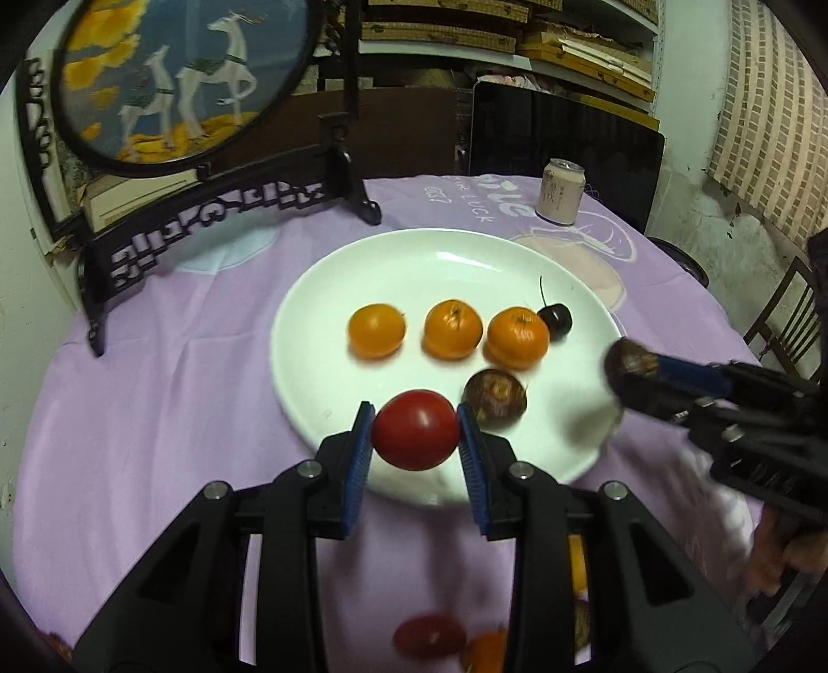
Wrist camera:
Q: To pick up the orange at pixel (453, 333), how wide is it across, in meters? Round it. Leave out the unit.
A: 0.04
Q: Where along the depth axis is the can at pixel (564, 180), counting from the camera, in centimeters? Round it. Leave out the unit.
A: 37
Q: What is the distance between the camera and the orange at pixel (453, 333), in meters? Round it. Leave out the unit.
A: 0.20
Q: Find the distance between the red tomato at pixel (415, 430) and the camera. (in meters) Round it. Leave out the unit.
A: 0.10
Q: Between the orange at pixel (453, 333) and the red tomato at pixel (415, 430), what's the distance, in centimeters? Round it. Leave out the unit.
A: 11
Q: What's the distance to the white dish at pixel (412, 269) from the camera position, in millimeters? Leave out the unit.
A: 291
